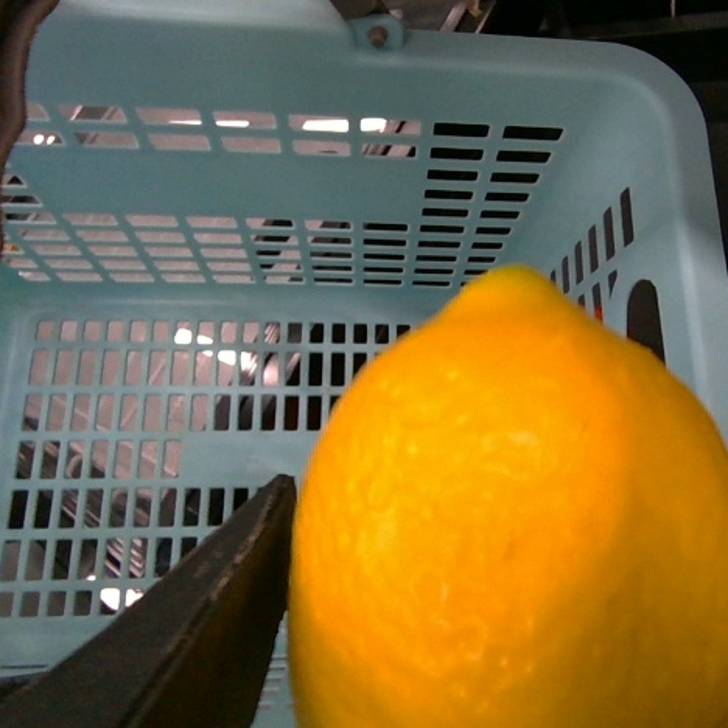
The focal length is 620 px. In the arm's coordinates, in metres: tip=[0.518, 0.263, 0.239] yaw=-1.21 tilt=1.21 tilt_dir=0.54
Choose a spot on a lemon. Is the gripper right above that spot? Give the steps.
Lemon: at (526, 512)
Going straight down, the gripper lands at: (489, 500)
Gap right in the image: about 0.015 m
Gap up in the image: about -0.016 m
Image right, in the arm's axes = (cos(yaw), sin(yaw)) = (cos(-1.21), sin(-1.21)) = (0.353, -0.936)
Image up, in the arm's axes = (-sin(yaw), cos(yaw)) = (0.936, 0.353)
Move = gap right * image right + gap up * image up = 0.015 * (0.353, -0.936) + (-0.016) * (0.936, 0.353) = (-0.010, -0.020) m
Goal = tip + move = (0.518, 0.263) + (-0.010, -0.020) = (0.508, 0.243) m
Length of the move = sqrt((-0.010)^2 + (-0.020)^2) = 0.022 m
Lined up (within 0.02 m)? 0.022 >= 0.02, so no
